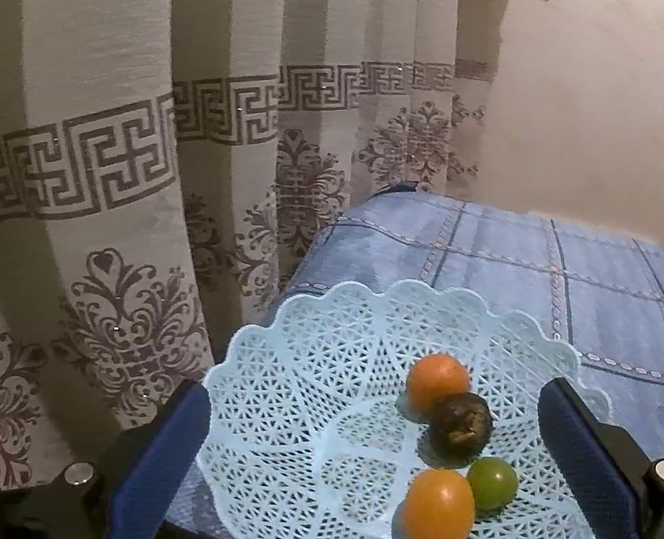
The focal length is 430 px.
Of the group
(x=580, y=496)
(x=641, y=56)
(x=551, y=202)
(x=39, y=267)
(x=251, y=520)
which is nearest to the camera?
(x=580, y=496)

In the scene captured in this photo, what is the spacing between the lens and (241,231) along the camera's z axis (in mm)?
317

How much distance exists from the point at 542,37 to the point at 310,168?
868mm

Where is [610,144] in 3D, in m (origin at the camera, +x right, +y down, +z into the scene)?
(0.733, -0.337, 0.916)

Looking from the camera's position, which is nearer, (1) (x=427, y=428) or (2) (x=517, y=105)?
(1) (x=427, y=428)

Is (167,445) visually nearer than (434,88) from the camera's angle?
Yes

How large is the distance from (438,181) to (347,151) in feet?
1.162

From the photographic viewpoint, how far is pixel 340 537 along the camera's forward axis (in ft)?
0.587

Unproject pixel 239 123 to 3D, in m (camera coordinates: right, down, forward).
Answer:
(-0.066, -0.101, 0.279)

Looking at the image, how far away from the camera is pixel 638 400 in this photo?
24.5cm

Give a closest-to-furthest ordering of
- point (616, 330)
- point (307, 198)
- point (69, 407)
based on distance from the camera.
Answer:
point (69, 407) → point (616, 330) → point (307, 198)

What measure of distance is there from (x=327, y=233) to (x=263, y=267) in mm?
133

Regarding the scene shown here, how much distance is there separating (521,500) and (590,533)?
6.0 centimetres

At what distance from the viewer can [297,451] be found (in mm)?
226

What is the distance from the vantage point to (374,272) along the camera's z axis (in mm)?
388

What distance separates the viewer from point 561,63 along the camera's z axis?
2.929 feet

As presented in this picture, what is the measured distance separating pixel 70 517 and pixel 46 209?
0.180m

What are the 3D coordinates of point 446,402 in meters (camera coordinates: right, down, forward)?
(0.063, 0.074, 0.223)

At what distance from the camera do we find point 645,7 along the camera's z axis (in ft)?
2.303

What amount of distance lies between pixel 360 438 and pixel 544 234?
1.215ft

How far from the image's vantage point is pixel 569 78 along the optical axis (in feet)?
2.955

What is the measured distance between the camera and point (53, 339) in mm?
233

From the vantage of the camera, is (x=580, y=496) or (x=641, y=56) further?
(x=641, y=56)
